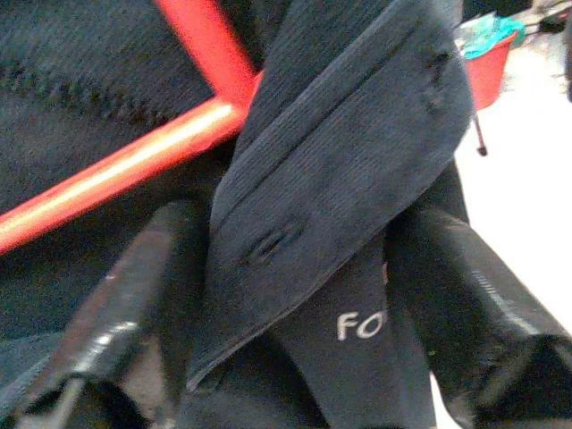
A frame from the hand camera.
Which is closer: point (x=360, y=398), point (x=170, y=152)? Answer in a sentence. The closer one is point (x=170, y=152).
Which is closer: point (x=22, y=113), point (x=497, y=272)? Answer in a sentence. The closer one is point (x=497, y=272).
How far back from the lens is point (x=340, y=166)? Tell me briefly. Close to 74 mm.
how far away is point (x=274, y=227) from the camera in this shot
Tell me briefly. Depth: 79 mm.
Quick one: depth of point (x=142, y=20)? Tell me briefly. Depth: 76 mm.
